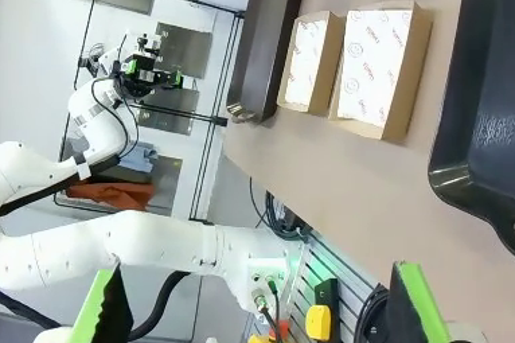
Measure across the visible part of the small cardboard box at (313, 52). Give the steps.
Physical span ≈ 14.6 cm
Edge pixels: (301, 110), (323, 12)
Span in pixels = √((323 − 301)² + (110 − 12)²) = 100 px
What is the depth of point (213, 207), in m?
4.305
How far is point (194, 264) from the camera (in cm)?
96.3
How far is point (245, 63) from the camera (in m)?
1.073
